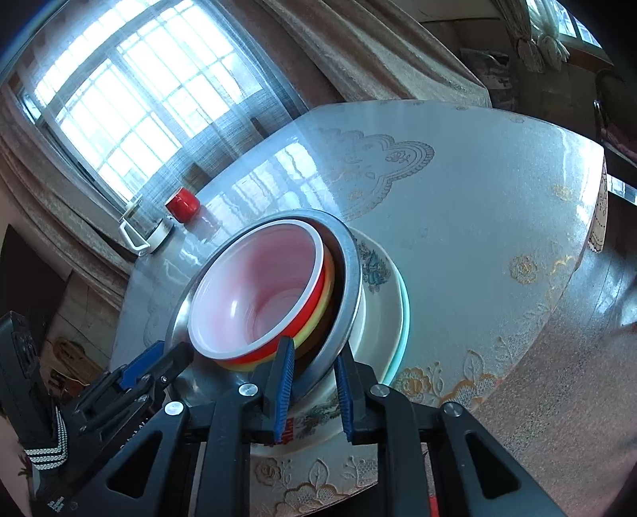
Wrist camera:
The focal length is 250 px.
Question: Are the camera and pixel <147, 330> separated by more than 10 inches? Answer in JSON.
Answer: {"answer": true}

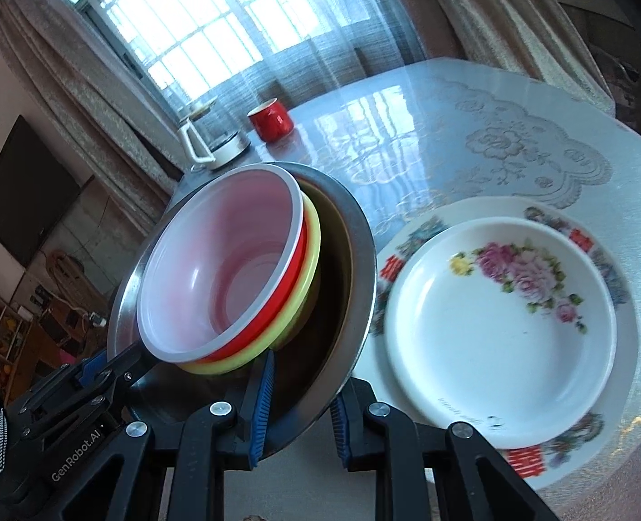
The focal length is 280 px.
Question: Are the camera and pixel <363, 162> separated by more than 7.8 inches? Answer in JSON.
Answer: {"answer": true}

